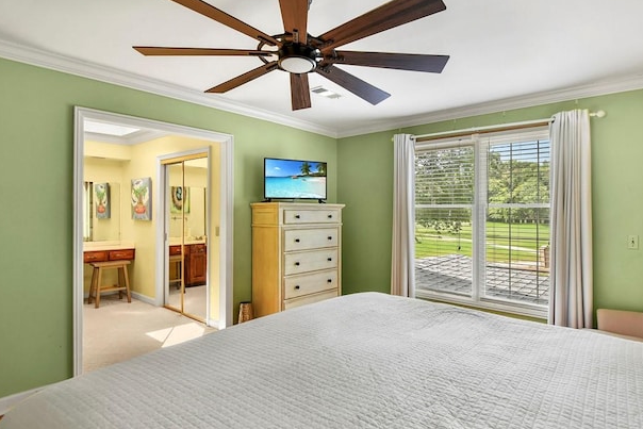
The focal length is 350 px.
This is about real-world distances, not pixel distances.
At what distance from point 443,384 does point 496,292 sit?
2907 millimetres

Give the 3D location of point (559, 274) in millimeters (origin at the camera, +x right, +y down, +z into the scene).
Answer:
(2117, 530, 3179)

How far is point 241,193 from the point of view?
391 cm

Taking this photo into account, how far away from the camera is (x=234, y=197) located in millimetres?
3851

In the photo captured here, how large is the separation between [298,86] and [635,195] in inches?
115

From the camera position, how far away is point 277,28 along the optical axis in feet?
7.15

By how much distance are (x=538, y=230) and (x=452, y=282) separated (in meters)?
1.04

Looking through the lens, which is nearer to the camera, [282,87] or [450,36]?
[450,36]

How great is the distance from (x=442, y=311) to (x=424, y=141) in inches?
101

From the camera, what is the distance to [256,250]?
394 cm

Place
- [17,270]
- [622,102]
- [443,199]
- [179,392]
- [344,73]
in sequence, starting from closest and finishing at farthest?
[179,392]
[344,73]
[17,270]
[622,102]
[443,199]

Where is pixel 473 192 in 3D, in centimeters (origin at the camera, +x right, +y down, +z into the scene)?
(166, -24, 390)

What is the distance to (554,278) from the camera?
10.6 ft

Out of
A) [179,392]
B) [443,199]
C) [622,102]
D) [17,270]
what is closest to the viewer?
[179,392]

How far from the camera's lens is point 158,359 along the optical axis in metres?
1.43

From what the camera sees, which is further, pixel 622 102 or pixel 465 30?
pixel 622 102

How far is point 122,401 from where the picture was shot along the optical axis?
1.10m

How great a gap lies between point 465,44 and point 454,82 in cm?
73

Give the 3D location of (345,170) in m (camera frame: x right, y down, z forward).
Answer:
(0.34, -0.62, 5.04)

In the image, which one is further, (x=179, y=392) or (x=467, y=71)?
(x=467, y=71)

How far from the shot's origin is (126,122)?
2.99 meters

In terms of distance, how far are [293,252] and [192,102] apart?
1.82 meters

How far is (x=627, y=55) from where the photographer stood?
2.56 meters
